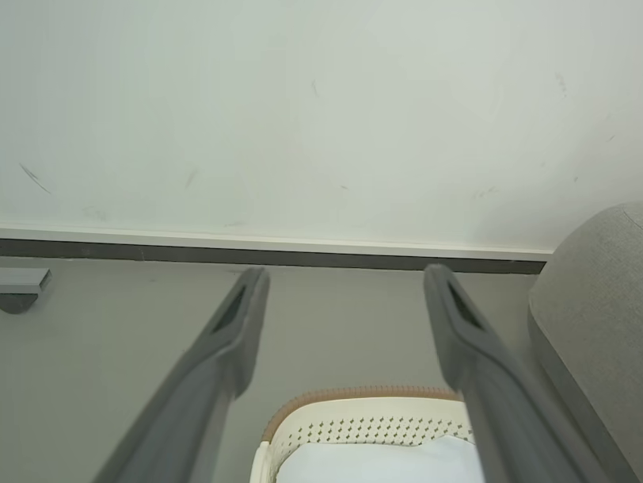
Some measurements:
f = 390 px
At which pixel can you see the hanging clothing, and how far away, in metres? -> I don't see the hanging clothing anywhere in the frame.
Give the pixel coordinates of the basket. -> (x=352, y=404)
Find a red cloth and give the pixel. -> No red cloth in view, so I can't say.
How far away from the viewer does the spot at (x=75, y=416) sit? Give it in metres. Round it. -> 0.54 m
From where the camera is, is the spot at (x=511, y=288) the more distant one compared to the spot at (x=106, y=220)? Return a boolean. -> true
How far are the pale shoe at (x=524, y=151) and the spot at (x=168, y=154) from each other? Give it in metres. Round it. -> I can't spot any pale shoe.
